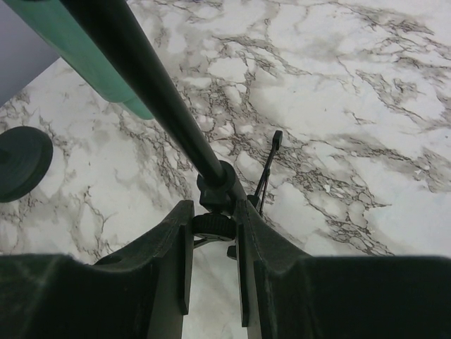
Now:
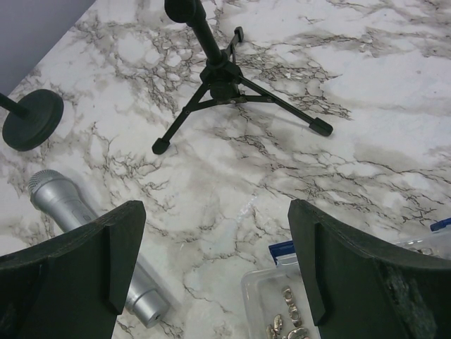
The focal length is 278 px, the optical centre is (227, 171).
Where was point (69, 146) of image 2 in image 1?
[54, 211]
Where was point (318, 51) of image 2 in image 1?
[365, 164]
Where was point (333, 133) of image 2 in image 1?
hidden
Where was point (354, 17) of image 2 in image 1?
[409, 129]
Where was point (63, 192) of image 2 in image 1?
hidden
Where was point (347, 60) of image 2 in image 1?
[398, 186]
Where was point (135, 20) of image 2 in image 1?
hidden
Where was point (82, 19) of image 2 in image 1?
hidden
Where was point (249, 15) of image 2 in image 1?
[286, 91]
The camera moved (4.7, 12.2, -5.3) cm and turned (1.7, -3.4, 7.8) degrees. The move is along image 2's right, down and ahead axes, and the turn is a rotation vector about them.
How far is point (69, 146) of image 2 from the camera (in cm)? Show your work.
In image 1: (54, 211)
Lens distortion: small
Corrected for the turn = (54, 211) rotated by (-1.7, 3.4, -7.8) degrees = (82, 239)
Shift in y = 239 - 146 = 93 px
Pixels from centre = 239 - 171 = 68 px
Depth = (focal length · move down - pixels from centre · move ahead) / shift = (278 · 12.2 - 68 · (-5.3)) / 93 = (3391.6 - (-360.4)) / 93 = 3752 / 93 = 40.3 cm
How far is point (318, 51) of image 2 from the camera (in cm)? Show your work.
In image 1: (365, 164)
Lens distortion: small
Corrected for the turn = (365, 164) rotated by (-1.7, 3.4, -7.8) degrees = (384, 152)
Shift in y = 152 - 51 = 101 px
Pixels from centre = 152 - 171 = -19 px
Depth = (focal length · move down - pixels from centre · move ahead) / shift = (278 · 12.2 - (-19) · (-5.3)) / 101 = (3391.6 - 100.7) / 101 = 3290.9 / 101 = 32.6 cm
